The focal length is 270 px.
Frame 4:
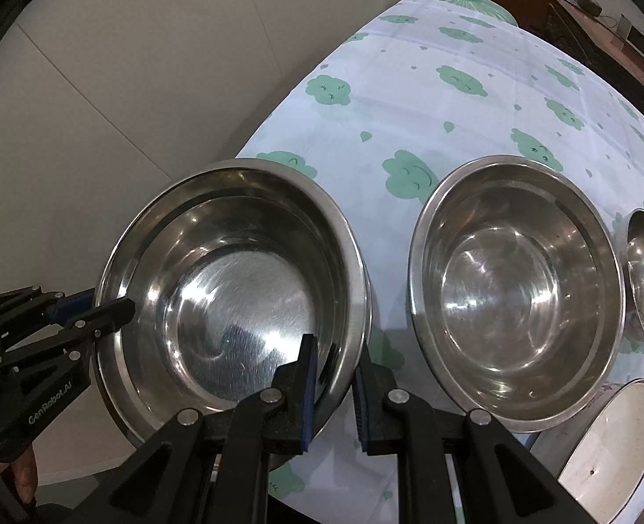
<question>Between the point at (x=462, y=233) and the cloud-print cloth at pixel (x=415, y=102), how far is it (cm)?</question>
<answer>About 16.1cm, straight-line.</answer>
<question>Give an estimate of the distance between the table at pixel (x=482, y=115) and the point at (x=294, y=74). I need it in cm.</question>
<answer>approx 59.3cm</answer>
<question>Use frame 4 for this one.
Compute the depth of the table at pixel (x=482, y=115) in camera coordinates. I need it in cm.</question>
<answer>I'd estimate 22.2cm.</answer>
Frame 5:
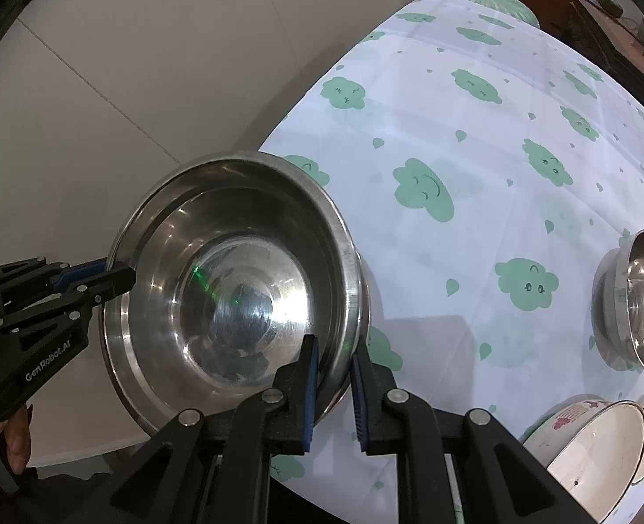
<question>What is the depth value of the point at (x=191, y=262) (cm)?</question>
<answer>Depth: 19.1cm.</answer>
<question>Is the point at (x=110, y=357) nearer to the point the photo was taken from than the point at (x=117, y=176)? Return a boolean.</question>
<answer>True</answer>
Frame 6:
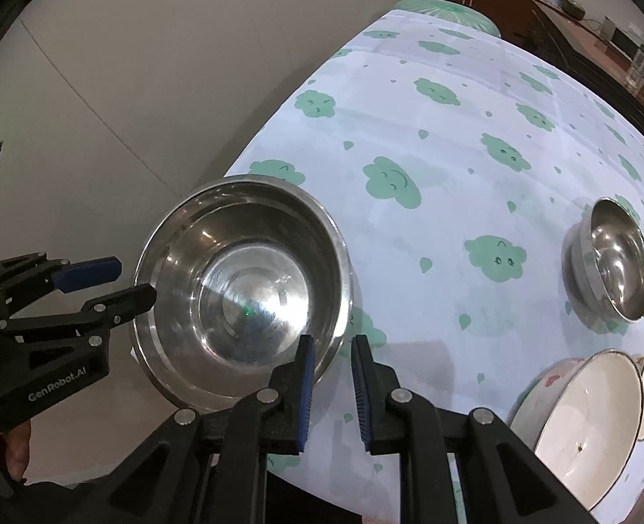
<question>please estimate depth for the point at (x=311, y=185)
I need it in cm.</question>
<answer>Maybe 26.2cm.</answer>
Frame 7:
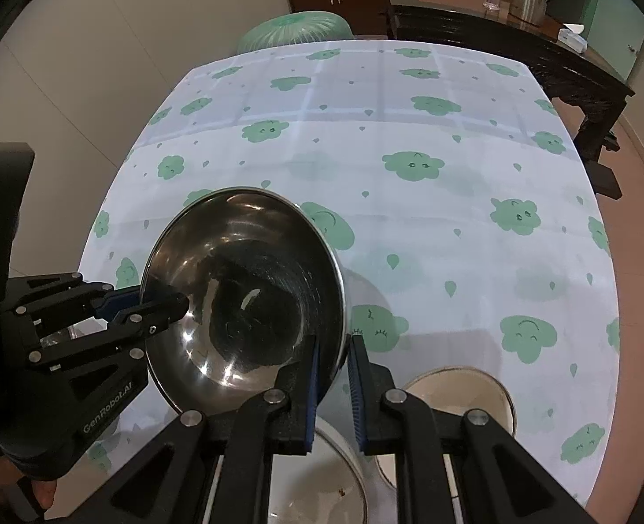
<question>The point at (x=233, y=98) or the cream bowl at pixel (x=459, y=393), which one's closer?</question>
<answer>The cream bowl at pixel (x=459, y=393) is the nearer one.</answer>
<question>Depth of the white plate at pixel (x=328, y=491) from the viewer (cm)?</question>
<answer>The white plate at pixel (x=328, y=491) sits about 17.6cm away.</answer>
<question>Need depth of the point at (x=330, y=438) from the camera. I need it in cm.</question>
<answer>About 14.0cm.</answer>
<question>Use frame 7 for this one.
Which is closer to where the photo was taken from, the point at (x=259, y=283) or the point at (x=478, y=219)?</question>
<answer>Looks like the point at (x=259, y=283).</answer>
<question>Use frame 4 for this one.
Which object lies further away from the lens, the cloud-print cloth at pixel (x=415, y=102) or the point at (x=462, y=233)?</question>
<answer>That would be the cloud-print cloth at pixel (x=415, y=102).</answer>
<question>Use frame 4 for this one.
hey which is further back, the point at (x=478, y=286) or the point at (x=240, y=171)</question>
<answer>The point at (x=478, y=286) is more distant.</answer>
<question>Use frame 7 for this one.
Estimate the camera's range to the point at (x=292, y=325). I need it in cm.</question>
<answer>Roughly 14.6cm.</answer>
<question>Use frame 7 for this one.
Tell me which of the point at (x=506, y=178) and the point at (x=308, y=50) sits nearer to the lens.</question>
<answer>The point at (x=506, y=178) is closer to the camera.</answer>
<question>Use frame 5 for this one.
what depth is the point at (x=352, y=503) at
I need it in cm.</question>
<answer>Somewhere near 15.5cm.</answer>
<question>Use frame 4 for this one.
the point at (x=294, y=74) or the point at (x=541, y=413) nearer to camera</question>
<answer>The point at (x=541, y=413) is nearer.</answer>
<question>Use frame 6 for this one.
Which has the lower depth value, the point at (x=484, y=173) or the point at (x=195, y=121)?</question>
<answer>The point at (x=484, y=173) is the nearer one.</answer>
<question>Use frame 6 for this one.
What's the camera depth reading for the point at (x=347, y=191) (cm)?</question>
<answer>25.4cm.</answer>
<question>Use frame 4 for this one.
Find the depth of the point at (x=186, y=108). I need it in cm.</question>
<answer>It's 40.1cm away.</answer>
